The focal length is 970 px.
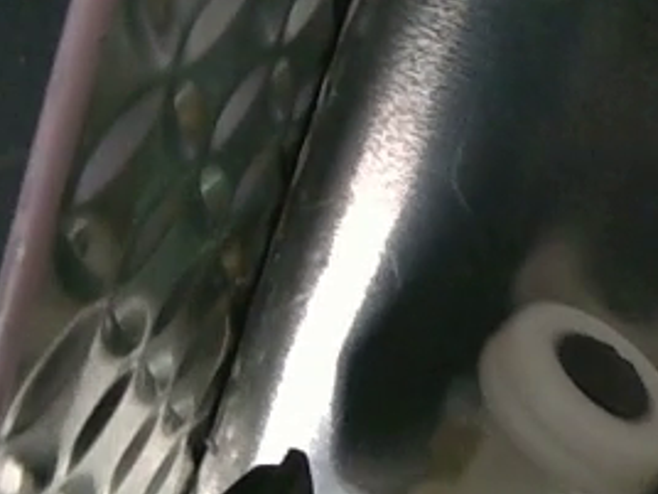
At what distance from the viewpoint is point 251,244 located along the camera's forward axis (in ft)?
0.338

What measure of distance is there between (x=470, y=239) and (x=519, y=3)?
0.025 metres

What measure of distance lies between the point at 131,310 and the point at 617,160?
4.7cm

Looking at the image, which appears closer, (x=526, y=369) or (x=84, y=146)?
(x=84, y=146)

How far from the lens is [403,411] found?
0.352 ft

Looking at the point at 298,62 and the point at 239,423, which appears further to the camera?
the point at 239,423

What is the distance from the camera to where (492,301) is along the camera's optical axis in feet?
0.329

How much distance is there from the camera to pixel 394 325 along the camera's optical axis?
105mm

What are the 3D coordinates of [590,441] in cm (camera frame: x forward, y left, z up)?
(8.8, -2.4, -1.8)

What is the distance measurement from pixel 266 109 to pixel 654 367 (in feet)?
0.153

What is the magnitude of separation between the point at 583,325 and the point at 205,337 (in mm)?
38

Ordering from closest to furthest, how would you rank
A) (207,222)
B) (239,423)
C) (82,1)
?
1. (82,1)
2. (207,222)
3. (239,423)

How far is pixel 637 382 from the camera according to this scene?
0.312 feet

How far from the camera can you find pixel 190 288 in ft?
0.301

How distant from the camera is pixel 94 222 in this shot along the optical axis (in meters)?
0.069

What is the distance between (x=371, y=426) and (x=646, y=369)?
0.031m

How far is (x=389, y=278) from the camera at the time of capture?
0.104 meters

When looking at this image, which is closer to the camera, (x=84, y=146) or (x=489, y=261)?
(x=84, y=146)

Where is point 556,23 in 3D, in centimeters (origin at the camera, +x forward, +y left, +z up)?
(9.0, -2.2, 2.2)

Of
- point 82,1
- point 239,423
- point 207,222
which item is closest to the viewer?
point 82,1

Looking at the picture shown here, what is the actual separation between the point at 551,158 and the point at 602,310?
0.017 m

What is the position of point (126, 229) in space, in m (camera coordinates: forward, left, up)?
(0.075, 0.015, 0.001)

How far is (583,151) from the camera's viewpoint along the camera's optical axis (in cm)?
9.3
